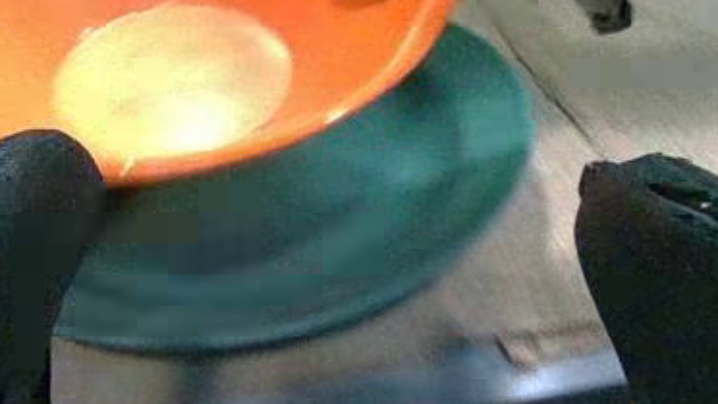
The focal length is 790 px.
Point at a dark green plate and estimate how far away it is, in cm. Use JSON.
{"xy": [292, 244], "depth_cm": 28.8}
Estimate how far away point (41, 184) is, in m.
0.083
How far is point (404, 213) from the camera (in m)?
0.292
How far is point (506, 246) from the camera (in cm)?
28.5
